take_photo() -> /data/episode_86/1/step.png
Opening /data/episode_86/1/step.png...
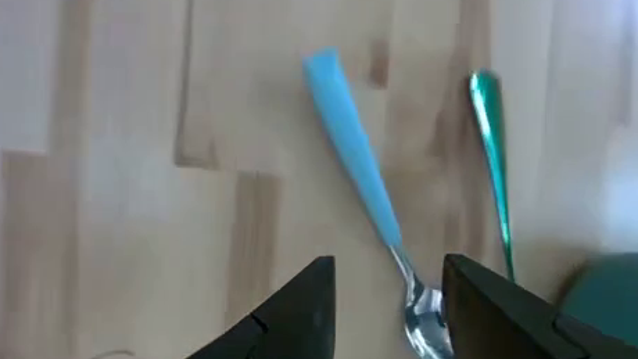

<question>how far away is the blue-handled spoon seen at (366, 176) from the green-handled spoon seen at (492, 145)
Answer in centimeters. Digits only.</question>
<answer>6.8</answer>
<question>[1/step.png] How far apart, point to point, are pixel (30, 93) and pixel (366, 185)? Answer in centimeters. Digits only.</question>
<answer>13.3</answer>
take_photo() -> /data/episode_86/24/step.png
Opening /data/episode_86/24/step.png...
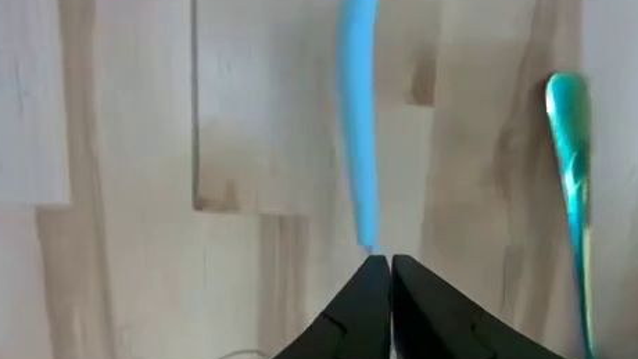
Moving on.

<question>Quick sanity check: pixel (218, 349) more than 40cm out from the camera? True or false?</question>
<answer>False.</answer>
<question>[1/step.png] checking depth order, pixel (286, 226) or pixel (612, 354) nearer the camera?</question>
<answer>pixel (612, 354)</answer>
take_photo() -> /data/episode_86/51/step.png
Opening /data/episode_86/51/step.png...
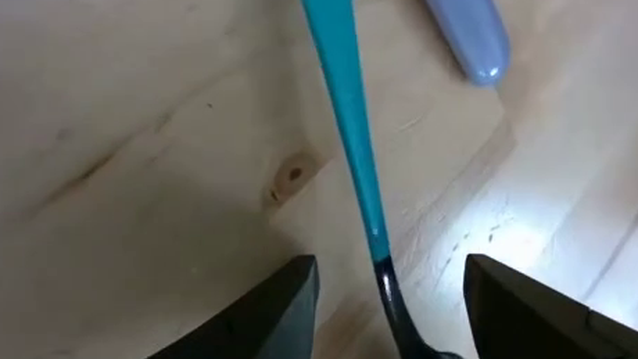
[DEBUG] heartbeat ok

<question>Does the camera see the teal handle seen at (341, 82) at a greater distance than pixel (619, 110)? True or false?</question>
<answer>False.</answer>
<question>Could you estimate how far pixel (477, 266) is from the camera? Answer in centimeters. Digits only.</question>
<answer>10.2</answer>
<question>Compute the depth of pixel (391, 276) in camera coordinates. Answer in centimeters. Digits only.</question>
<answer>10.1</answer>
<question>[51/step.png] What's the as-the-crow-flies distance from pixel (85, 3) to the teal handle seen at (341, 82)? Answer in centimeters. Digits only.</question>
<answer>4.2</answer>
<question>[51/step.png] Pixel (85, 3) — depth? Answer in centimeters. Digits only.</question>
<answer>7.1</answer>
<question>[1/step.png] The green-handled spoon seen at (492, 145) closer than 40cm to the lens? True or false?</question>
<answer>True.</answer>
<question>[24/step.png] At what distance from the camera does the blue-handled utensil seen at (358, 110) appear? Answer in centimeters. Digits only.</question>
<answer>16.8</answer>
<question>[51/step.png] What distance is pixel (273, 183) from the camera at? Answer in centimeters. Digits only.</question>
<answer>9.1</answer>
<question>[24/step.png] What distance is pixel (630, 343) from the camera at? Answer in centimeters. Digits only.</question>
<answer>18.3</answer>
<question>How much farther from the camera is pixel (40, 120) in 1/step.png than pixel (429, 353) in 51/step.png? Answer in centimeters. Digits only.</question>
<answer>6.5</answer>
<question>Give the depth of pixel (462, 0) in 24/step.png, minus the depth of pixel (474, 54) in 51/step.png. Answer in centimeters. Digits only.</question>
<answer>5.6</answer>
